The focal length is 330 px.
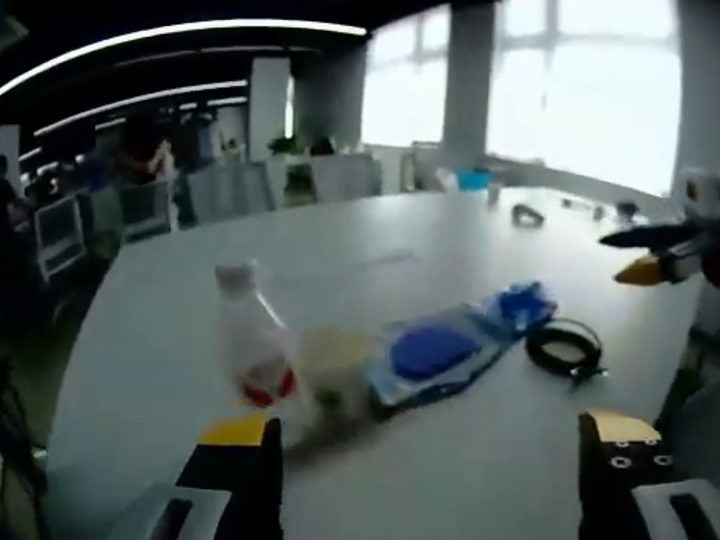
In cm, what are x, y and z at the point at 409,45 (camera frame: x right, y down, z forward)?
(46.8, -279.0, 331.2)

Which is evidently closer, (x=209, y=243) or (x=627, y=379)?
(x=627, y=379)

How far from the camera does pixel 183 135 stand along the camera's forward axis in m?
2.44

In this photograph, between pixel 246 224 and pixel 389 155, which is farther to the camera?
pixel 389 155

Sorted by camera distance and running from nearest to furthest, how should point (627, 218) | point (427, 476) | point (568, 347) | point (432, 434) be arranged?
point (427, 476)
point (432, 434)
point (568, 347)
point (627, 218)

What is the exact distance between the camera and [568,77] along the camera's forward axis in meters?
1.87

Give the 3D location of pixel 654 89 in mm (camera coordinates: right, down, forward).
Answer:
(1944, -1325, 1287)

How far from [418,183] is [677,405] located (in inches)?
76.79

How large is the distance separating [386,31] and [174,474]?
4829 mm

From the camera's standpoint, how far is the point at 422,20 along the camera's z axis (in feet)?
9.87

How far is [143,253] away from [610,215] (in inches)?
74.44

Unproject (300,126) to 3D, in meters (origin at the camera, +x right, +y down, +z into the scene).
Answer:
(-1.337, -2.949, 6.254)

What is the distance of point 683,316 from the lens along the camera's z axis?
406 mm

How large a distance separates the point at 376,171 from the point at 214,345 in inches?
66.13

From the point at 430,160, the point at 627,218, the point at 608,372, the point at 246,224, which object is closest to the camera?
the point at 608,372

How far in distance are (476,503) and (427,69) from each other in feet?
12.89

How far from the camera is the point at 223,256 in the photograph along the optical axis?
0.74 metres

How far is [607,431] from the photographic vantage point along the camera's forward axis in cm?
7.3

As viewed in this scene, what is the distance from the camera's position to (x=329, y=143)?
347.0 centimetres

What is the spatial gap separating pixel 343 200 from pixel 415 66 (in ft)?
8.68

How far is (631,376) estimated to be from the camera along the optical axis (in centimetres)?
30.3

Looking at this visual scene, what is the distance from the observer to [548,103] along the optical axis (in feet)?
6.89
